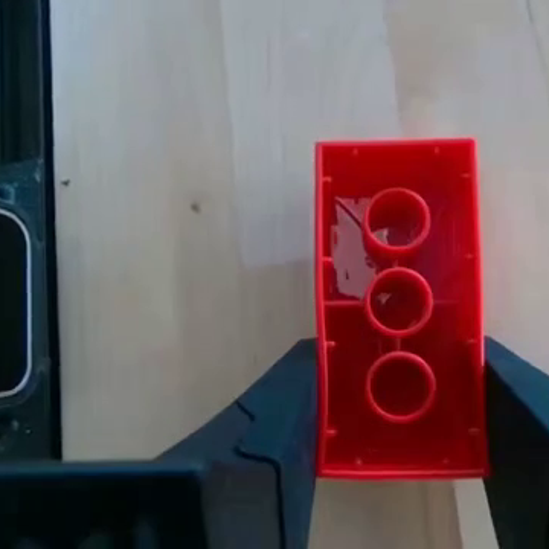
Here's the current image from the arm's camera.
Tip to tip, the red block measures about 62 mm.
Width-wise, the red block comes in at 30 mm.
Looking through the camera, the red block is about 94 mm away.
